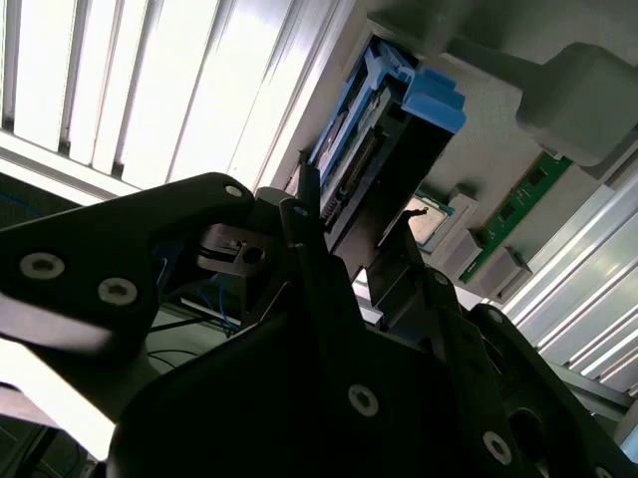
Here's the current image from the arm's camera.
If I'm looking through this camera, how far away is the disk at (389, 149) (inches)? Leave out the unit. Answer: 4.6
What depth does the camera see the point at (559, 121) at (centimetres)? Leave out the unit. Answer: 11.8
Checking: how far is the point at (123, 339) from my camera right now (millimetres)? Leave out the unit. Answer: 62
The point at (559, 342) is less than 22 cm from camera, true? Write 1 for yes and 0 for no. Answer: 0
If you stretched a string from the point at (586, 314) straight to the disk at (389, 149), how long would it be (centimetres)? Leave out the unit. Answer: 32.2
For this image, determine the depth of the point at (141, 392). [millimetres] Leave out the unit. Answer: 60
